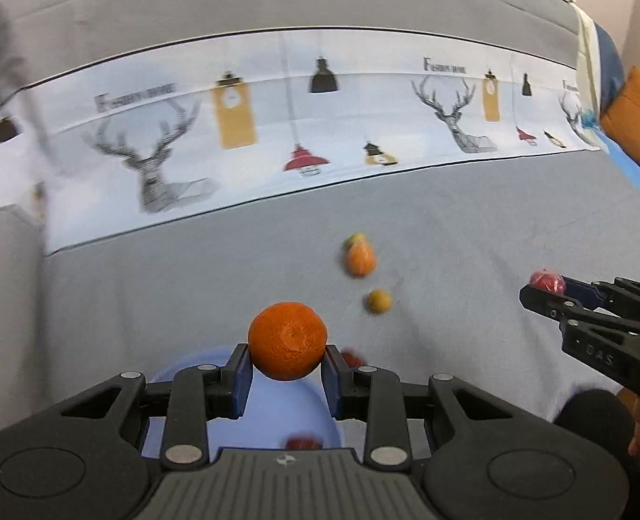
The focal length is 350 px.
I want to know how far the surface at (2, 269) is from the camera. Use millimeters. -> 249
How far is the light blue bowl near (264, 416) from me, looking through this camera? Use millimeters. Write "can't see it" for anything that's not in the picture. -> 299
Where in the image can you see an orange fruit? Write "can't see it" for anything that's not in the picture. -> (361, 259)
